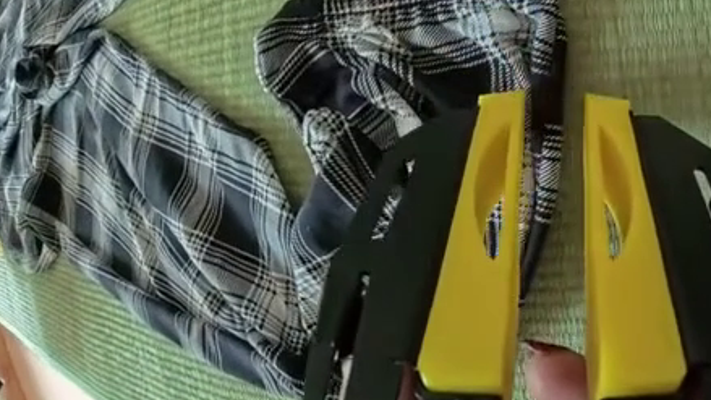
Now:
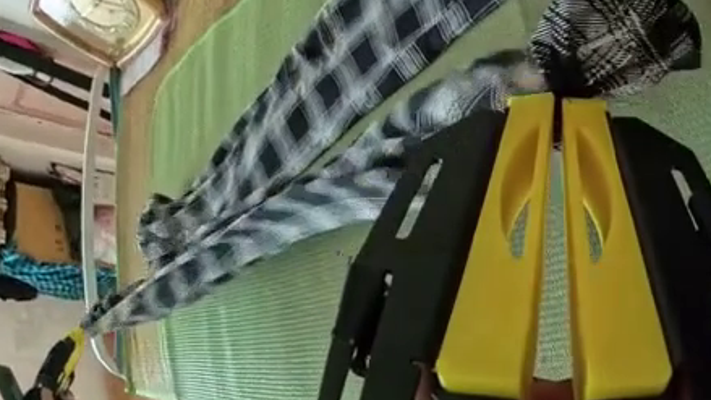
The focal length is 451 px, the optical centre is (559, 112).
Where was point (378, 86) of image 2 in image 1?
out of view
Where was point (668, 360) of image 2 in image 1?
on the gripper
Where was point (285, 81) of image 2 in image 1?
out of view
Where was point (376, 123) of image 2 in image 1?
out of view
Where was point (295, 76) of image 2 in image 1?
out of view
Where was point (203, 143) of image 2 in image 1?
out of view
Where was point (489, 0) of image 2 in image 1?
out of view
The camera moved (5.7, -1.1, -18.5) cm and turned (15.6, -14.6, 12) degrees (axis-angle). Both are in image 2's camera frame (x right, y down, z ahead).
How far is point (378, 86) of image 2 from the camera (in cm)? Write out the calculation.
Same point in image 1: out of view, so can't triangulate
Estimated depth ~ 42.0 cm
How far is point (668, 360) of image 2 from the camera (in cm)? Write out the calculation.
Same point in image 1: it moves with the camera, so can't triangulate
Estimated depth ~ 6.1 cm
